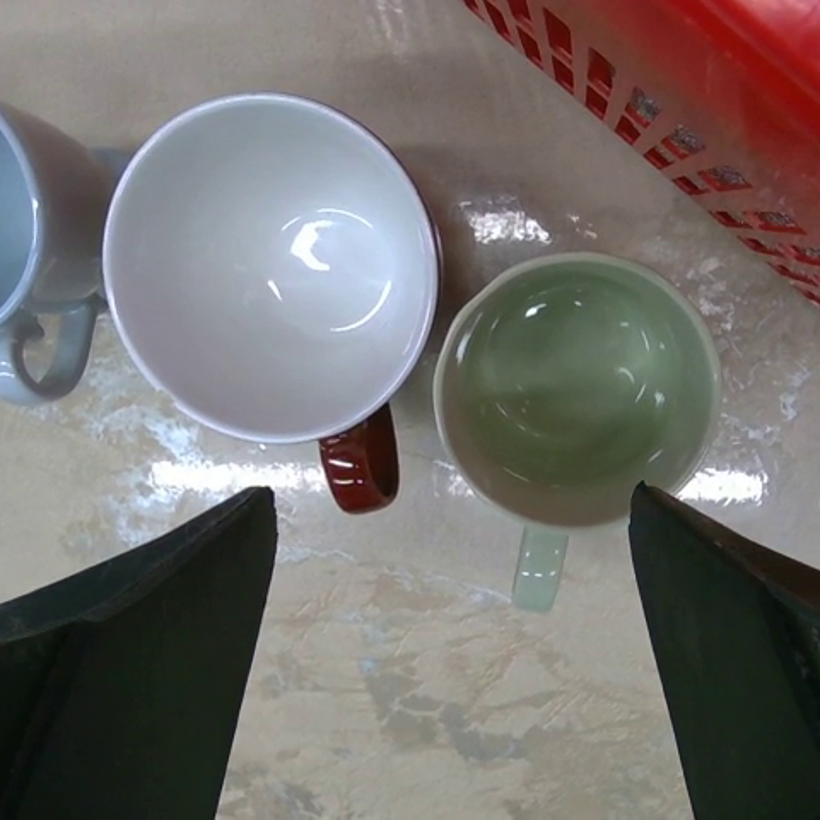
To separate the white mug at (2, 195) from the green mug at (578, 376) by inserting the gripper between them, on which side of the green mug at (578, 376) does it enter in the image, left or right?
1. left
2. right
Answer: 1.
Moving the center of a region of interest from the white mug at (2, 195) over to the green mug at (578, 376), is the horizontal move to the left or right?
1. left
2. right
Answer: 2.
